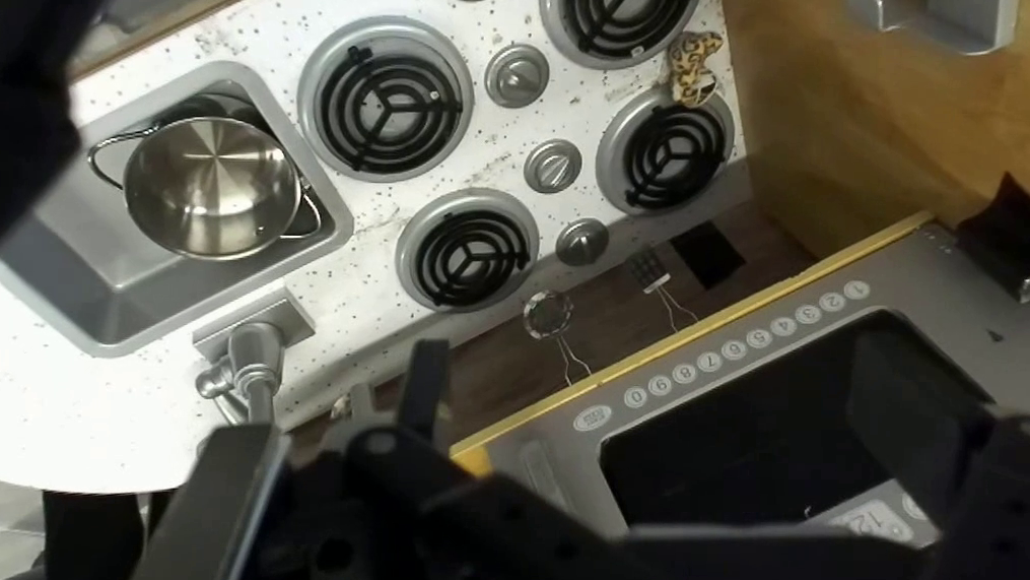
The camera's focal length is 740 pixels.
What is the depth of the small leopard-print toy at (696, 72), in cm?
60.0
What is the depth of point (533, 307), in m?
0.749
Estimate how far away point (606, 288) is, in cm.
75.3
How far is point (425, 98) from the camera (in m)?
0.566
